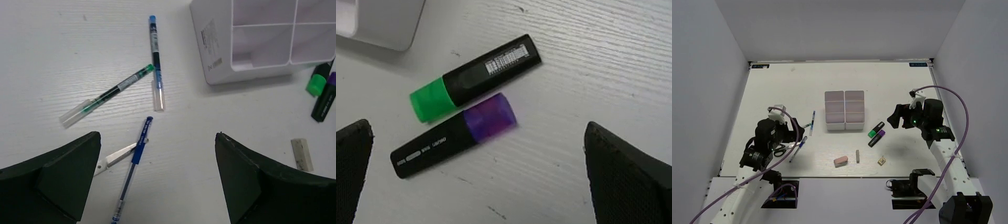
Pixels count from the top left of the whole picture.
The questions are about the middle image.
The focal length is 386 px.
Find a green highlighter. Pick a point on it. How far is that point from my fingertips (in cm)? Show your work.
Where the fingertips would meet: pixel (477, 130), depth ≈ 14.9 cm
Green highlighter: pixel (473, 79), depth ≈ 28.4 cm
Forward = object depth - fingertip depth = 28.4 - 14.9 = 13.5 cm
Right of the fingertips ≈ -0.8 cm
Down from the fingertips ≈ -2.3 cm
Total distance = √(forward² + right² + down²) = √(13.5² + (-0.8)² + (-2.3)²) = 13.7 cm
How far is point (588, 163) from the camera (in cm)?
14.2
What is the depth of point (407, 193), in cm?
30.9
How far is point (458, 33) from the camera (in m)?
0.31
